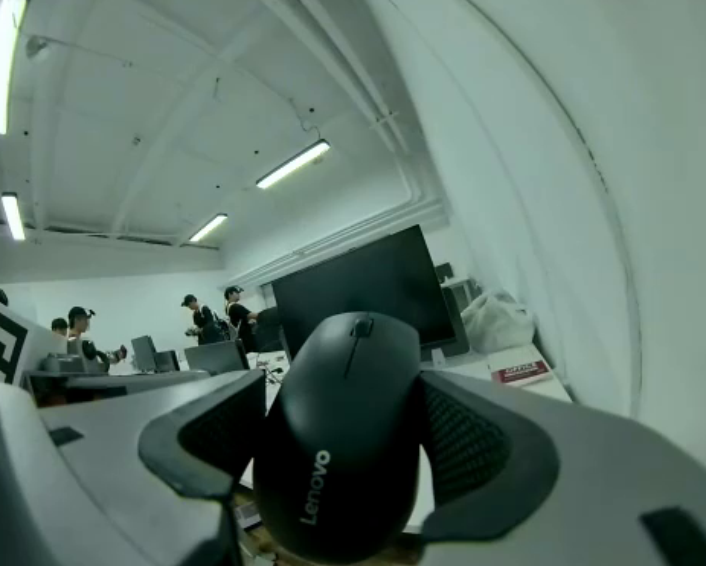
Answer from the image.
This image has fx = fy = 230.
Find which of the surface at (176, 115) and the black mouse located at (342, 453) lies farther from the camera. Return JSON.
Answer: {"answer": "surface at (176, 115)"}
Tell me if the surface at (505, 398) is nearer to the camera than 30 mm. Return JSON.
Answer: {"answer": false}
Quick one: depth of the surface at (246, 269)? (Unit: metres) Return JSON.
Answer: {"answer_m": 4.408}
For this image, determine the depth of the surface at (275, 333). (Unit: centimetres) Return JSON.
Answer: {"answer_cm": 206.2}
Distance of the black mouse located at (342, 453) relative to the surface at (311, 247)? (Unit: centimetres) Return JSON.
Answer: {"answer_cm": 370.7}
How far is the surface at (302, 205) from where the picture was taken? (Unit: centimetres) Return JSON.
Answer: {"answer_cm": 365.2}
